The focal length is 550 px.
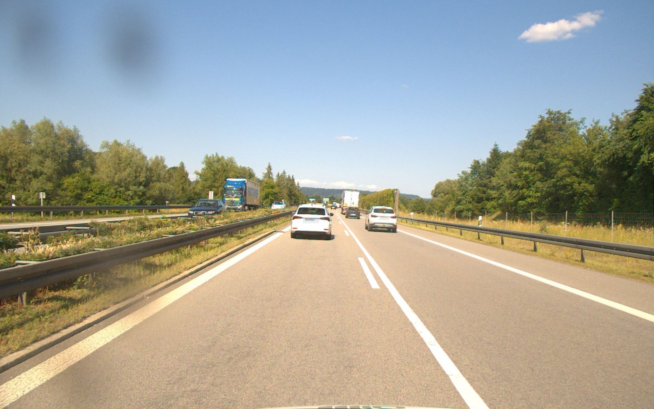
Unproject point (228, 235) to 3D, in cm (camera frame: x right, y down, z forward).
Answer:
(-397, 125, 2094)

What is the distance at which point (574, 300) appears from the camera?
922 centimetres

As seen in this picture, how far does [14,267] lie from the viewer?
5.93 meters

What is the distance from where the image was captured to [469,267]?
14.1 m

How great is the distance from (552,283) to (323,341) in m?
7.18

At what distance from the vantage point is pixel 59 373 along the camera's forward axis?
15.8 feet

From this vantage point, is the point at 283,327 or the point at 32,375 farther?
the point at 283,327

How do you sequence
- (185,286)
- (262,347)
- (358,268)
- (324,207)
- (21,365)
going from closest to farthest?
(21,365), (262,347), (185,286), (358,268), (324,207)

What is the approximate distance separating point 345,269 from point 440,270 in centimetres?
226

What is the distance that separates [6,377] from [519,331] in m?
5.56

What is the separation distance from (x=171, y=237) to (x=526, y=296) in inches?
285

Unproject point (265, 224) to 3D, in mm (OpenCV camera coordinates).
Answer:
(-3751, 1256, 30715)

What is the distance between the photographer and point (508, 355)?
5608mm

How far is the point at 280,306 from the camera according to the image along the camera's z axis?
819cm

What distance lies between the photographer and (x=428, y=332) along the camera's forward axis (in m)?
6.63

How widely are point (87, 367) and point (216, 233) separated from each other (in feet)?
37.9

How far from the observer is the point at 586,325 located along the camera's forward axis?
731 cm

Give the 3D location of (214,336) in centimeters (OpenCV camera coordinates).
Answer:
(-134, 148, 628)

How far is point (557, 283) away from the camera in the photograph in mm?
11501

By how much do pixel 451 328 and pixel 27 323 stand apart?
16.2ft

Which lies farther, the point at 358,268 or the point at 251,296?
the point at 358,268

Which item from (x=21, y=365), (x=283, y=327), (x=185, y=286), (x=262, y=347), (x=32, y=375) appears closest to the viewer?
(x=32, y=375)

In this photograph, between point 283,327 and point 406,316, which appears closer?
point 283,327
